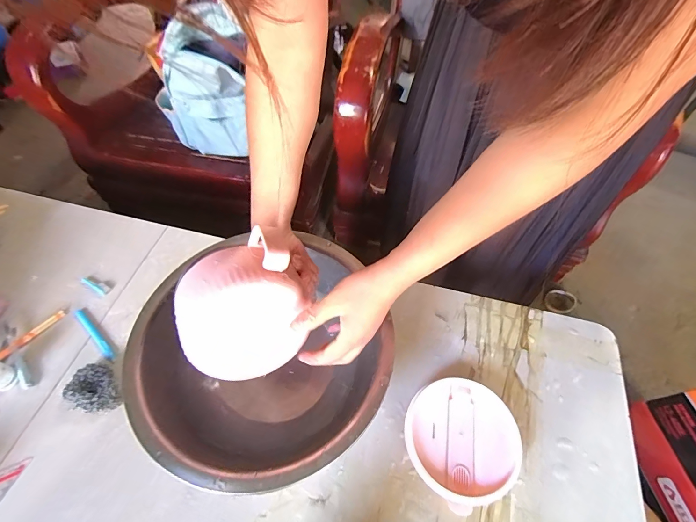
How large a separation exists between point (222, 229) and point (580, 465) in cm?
90.8

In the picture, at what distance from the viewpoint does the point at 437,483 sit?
0.420 metres

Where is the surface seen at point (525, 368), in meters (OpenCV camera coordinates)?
(0.265, 0.160, 0.515)

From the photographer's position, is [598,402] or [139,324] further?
[598,402]

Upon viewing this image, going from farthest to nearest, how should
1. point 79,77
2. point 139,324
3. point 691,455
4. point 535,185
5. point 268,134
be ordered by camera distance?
point 79,77 > point 691,455 > point 139,324 > point 268,134 > point 535,185

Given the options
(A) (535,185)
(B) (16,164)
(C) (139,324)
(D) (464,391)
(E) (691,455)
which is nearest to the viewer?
(A) (535,185)

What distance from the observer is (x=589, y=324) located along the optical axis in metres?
0.558

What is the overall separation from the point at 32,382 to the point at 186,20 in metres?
0.754

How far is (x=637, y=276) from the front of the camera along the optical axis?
1169 millimetres

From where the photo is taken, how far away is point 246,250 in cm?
38.8

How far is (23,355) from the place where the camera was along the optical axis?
52.6 cm

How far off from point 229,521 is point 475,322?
1.418ft

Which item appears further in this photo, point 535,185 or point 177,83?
point 177,83

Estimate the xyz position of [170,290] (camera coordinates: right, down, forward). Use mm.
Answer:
(-243, 41, 474)

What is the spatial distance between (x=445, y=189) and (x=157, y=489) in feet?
2.029

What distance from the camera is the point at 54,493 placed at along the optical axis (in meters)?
0.434

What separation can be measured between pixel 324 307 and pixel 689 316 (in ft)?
4.255

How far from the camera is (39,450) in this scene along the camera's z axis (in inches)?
18.13

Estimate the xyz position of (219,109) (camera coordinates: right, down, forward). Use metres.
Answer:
(-0.307, -0.360, 0.825)

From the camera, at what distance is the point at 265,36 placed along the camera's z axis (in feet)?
1.132

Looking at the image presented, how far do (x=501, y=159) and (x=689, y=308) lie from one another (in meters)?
1.246

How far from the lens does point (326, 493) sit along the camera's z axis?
43.1cm
